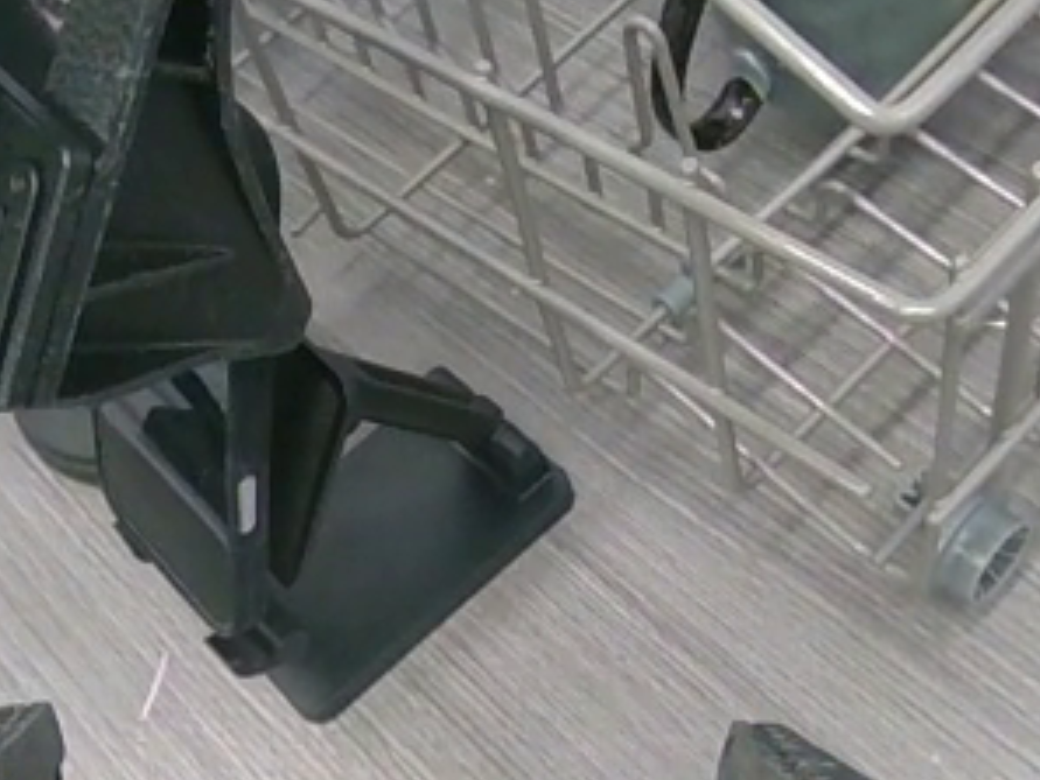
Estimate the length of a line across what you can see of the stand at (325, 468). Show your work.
Actual size: about 10.0 cm
Edges: (183, 594), (436, 372)
Size in pixels = sqrt((436 - 183)^2 + (594 - 372)^2) = 337 px
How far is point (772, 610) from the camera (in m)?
0.40
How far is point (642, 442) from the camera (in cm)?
44.2
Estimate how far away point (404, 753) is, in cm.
41.6
